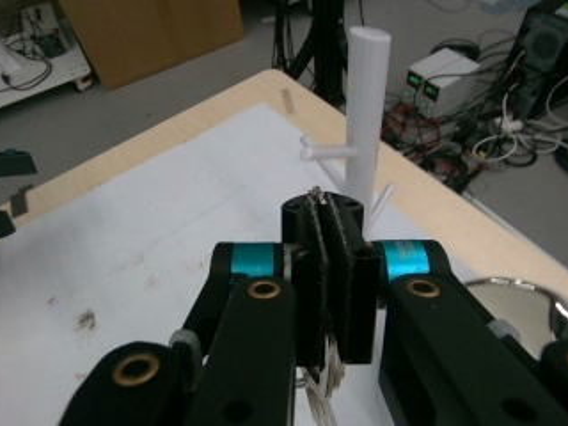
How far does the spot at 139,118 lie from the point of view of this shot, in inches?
Its depth is about 65.7 in.
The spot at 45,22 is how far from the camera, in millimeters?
1853 mm.
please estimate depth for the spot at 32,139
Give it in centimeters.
Somewhere near 165.0 cm.
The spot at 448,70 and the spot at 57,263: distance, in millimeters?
Roughly 1412 mm.
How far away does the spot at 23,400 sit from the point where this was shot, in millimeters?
It's roughly 351 mm from the lens.
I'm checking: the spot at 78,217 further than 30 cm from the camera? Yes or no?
Yes
